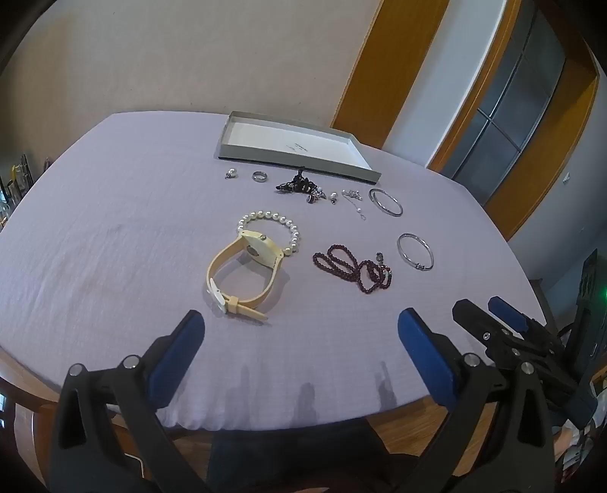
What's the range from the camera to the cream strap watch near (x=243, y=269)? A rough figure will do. Roughly 9 inches.
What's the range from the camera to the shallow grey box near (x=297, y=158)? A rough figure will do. Roughly 14 inches.
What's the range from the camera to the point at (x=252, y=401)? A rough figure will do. Roughly 6 inches.
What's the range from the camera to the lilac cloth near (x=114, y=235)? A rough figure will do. Roughly 8 inches.
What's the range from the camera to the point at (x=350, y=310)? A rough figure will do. Roughly 9 inches.
